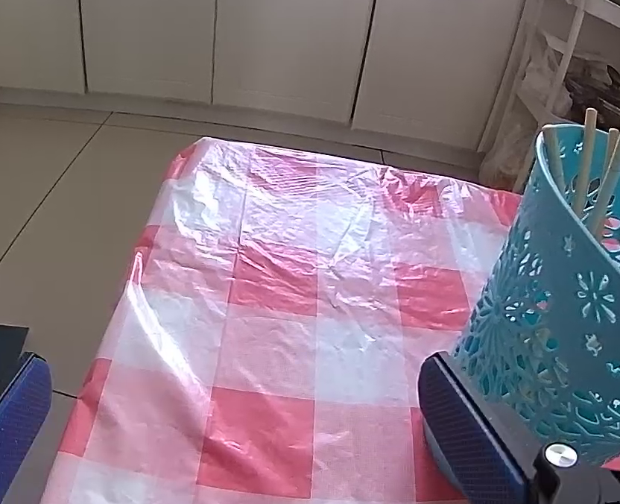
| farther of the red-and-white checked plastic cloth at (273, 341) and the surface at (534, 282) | The red-and-white checked plastic cloth at (273, 341). |
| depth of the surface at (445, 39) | 99 centimetres. |
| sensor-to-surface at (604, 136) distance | 19 centimetres. |
